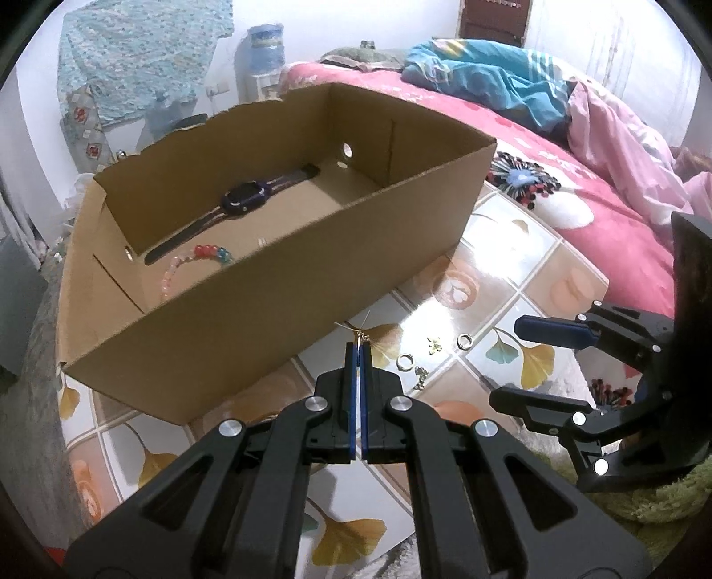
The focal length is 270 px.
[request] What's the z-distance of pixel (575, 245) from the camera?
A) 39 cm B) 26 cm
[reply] B)
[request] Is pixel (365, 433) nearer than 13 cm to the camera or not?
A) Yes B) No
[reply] A)
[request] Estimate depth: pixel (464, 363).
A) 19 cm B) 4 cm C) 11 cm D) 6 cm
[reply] A)
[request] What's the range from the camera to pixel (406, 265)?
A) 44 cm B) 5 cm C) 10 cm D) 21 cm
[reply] D)
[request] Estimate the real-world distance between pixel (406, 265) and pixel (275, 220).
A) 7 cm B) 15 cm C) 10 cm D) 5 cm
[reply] B)
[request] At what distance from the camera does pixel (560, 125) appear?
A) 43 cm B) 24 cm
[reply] A)
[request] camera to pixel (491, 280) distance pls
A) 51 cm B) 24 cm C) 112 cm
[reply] B)
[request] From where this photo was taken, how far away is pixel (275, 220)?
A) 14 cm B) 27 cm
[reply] B)
